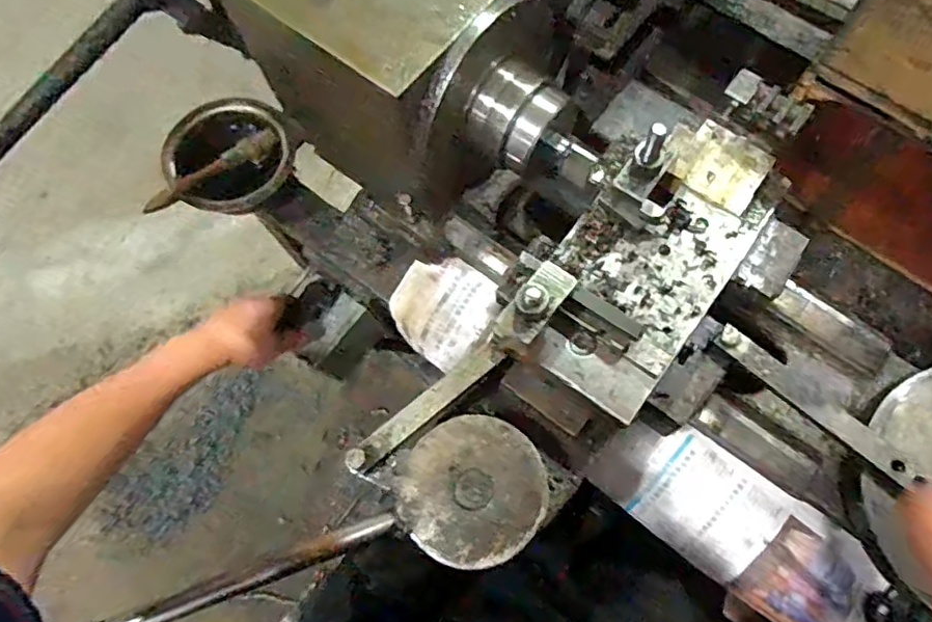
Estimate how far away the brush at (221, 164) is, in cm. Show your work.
Edges: (144, 206), (277, 137)
Actual size across the view: about 15.4 cm
Size in the image = sqrt((277 - 144)^2 + (206 - 137)^2) = 150 px
Focal length: about 610 px
Depth = focal length * actual size / size in the image = 610 * 15.4 / 150 = 62.6 cm
